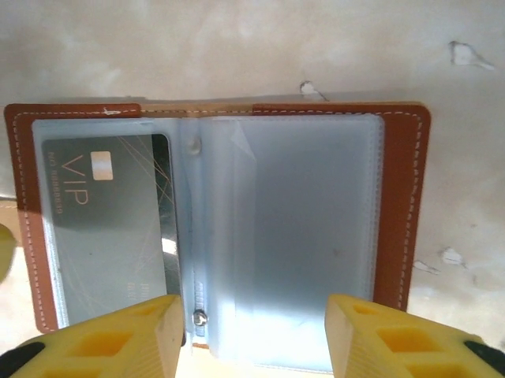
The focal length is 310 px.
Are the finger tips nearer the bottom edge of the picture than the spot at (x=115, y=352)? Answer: no
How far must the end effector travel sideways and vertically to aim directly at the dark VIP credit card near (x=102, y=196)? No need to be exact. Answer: left 58 mm / up 19 mm
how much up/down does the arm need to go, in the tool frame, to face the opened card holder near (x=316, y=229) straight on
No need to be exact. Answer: up 13 mm
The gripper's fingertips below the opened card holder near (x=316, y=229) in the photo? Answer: yes
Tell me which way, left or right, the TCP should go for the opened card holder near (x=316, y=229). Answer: right
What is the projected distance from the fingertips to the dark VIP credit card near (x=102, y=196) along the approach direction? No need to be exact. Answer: 39 mm
